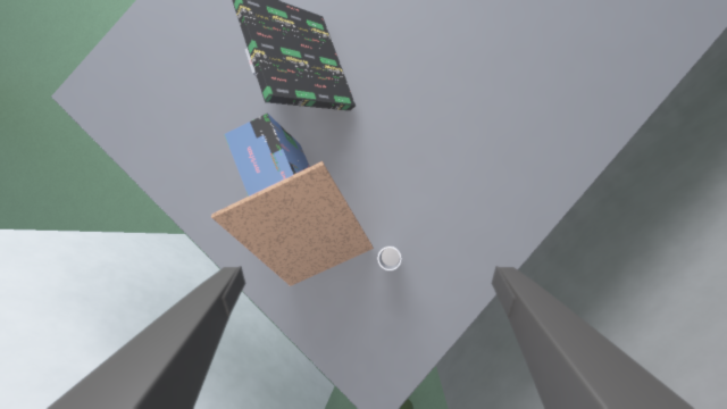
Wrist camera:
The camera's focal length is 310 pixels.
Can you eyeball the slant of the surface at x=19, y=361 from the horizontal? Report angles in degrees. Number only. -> 90
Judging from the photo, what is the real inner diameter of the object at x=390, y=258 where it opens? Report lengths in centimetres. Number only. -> 2.9
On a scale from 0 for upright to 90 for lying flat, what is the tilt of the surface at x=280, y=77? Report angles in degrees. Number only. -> 41
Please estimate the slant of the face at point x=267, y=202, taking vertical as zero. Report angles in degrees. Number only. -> 36
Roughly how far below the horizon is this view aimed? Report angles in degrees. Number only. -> 81
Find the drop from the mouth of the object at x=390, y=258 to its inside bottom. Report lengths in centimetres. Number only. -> 4.5
